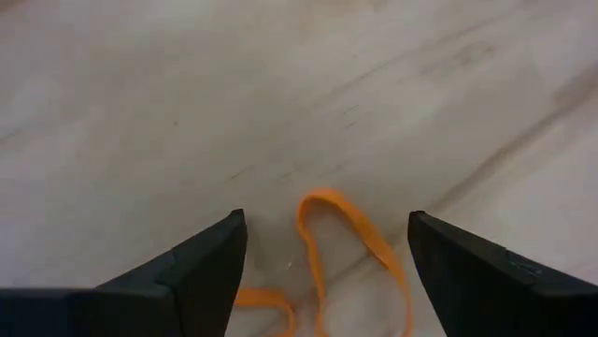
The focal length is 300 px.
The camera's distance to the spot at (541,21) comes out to 12.2 centimetres.
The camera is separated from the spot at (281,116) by 11.2 centimetres.
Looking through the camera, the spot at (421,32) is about 11.7 centimetres away.
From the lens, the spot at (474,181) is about 12.2 centimetres away.
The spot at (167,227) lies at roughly 11.0 centimetres from the camera.
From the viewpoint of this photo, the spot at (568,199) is 12.7 centimetres away.
